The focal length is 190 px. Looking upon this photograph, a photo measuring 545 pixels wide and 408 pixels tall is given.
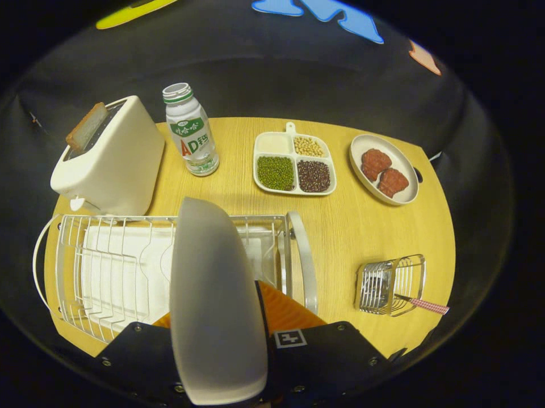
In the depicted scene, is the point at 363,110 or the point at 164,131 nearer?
the point at 164,131

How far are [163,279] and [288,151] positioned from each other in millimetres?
352

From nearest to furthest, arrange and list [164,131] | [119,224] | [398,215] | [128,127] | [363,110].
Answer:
[128,127] → [119,224] → [398,215] → [164,131] → [363,110]

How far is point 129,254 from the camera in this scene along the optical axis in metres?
0.235

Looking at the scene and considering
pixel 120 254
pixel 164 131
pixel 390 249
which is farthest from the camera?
pixel 164 131

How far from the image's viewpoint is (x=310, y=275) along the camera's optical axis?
147 millimetres

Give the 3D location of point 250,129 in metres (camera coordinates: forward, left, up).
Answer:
(0.399, 0.046, 0.200)

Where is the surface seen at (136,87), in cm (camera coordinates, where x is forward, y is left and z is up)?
(28.3, 32.5, 36.0)

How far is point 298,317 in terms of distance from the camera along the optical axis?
0.081 meters

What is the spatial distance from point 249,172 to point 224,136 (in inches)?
5.02

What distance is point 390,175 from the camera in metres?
0.362

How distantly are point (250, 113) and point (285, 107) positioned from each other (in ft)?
0.332

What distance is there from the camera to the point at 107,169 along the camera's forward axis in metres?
0.161

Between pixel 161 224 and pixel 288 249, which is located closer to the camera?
pixel 288 249

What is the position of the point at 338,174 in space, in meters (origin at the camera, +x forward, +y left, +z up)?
(0.368, -0.140, 0.071)

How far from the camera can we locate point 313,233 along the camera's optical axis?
307 mm

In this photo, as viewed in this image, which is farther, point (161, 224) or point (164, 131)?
point (164, 131)

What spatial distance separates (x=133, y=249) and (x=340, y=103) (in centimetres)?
64.7

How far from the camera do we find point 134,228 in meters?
0.255

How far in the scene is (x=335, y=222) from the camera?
0.319 meters

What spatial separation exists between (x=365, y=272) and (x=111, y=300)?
444 mm

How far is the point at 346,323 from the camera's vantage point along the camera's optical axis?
0.066 meters

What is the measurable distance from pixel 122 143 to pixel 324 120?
20.73 inches
